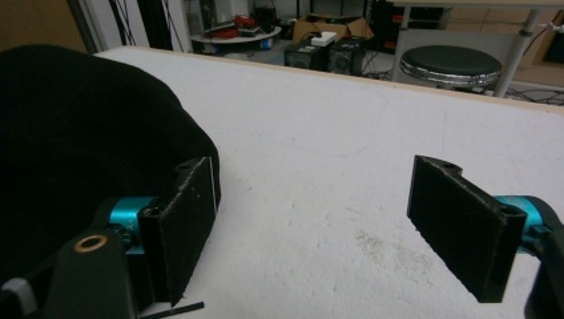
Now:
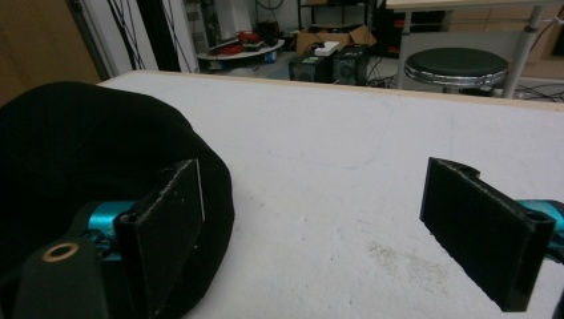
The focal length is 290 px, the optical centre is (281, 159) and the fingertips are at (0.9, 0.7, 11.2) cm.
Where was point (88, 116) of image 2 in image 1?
[69, 83]
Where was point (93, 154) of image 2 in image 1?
[73, 124]
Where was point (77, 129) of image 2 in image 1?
[56, 96]
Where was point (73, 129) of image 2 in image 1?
[51, 96]
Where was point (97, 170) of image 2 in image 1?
[77, 141]
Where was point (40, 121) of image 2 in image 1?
[14, 84]
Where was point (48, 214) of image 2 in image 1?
[20, 184]
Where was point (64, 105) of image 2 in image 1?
[42, 69]
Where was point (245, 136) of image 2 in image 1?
[236, 118]
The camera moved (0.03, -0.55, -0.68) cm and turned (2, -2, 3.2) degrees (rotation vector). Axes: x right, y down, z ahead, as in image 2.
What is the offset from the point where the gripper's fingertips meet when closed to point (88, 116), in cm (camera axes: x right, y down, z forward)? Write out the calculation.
Match in image 1: (69, 83)
Lens distortion: small
With the camera's turn undone = (69, 83) rotated by (-2, 2, -3.2) degrees = (82, 107)
Shift in y = 107 − 116 = -9 px, too small to triangulate
Depth ≈ 20.1 cm
Right of the camera = (x − centre x) × depth / focal length = (88 − 281) × 20.1 / 290 = -13.4 cm
Down from the camera = (y − centre y) × depth / focal length = (116 − 159) × 20.1 / 290 = -3.0 cm
From the fingertips = (right, down, depth) − fingertips = (-13.4, -3.0, 20.1) − (0.9, 0.7, 11.2) = (-14.3, -3.7, 8.9) cm
Between the fingers? no
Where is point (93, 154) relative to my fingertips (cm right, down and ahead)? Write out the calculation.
Match in image 1: (73, 124)
Lens distortion: small
With the camera's turn undone = (73, 124) rotated by (-2, 2, -3.2) degrees = (87, 146)
Shift in y = 146 − 154 = -8 px, too small to triangulate
Depth ≈ 19.5 cm
Right of the camera ≈ -12.8 cm
Down from the camera ≈ -0.3 cm
From the fingertips = (right, down, depth) − fingertips = (-12.8, -0.3, 19.5) − (0.9, 0.7, 11.2) = (-13.7, -1.0, 8.3) cm
Between the fingers? no
